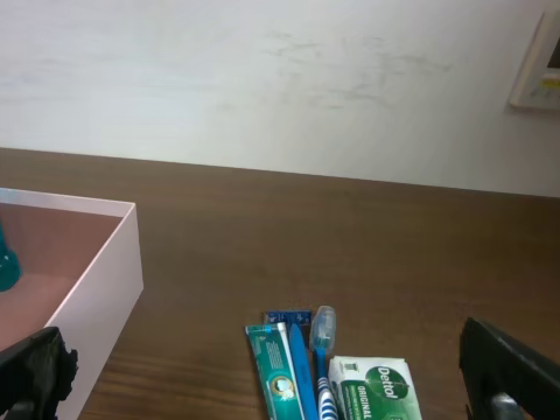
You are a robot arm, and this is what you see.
What's the distance to the spot at pixel x=471, y=89 from the camera position in mm? No need to be exact. -> Around 583 millimetres.
How far off is the spot at pixel x=270, y=109 from whoever took this picture in mm? No need to be exact. -> Around 590 millimetres.
How far is the spot at pixel x=301, y=70 from where the picture was taken in mm? No need to be exact. -> Around 563 millimetres.
Estimate how far from the lens the spot at pixel x=19, y=198 is. In mm, please. No need to be exact. -> Around 302 millimetres.
Say the depth of the spot at pixel x=404, y=282. In mm, please. No need to be exact. -> Around 411 millimetres.
Find the real distance, not the image one, between the spot at pixel x=19, y=198 and the spot at pixel x=471, y=89. In mm, please. No need to be exact. -> Around 602 millimetres.
